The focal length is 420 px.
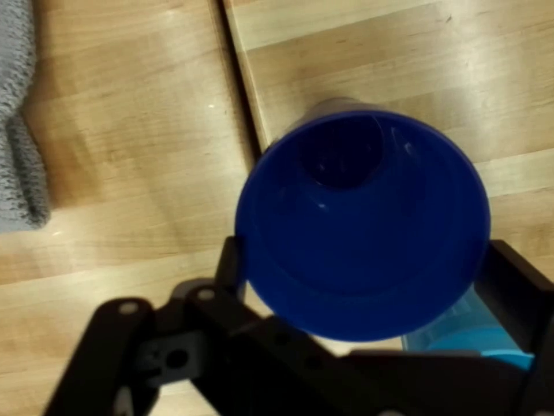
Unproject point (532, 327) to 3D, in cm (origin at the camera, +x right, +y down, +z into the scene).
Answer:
(7.7, 3.6, 12.6)

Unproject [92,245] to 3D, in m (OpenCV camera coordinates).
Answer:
(-0.144, 0.030, 0.333)

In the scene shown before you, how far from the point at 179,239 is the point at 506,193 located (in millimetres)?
237

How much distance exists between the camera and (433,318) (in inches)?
6.19

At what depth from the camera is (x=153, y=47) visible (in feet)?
0.917

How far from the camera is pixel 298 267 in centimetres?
18.9

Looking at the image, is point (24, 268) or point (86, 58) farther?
point (24, 268)

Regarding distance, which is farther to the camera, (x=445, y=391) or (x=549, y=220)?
(x=549, y=220)

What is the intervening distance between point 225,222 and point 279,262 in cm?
13.7

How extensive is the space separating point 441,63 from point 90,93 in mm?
234

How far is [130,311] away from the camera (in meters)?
0.103

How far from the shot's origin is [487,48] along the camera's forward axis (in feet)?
0.844

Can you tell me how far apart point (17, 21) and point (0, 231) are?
14.3 cm

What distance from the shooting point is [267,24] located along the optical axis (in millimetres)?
268

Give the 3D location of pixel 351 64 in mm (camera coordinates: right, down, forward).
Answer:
(48, -92, 270)

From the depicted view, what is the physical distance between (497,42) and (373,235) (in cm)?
15.1

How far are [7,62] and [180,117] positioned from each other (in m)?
0.109

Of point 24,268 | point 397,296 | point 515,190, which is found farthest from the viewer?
point 24,268

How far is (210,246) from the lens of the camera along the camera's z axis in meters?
0.322

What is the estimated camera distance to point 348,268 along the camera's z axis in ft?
0.634

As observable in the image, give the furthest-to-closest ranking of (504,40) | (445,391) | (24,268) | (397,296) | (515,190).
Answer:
(24,268) > (515,190) > (504,40) > (397,296) > (445,391)

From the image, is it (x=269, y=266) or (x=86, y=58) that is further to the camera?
(x=86, y=58)

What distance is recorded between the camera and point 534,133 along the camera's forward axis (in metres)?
0.271
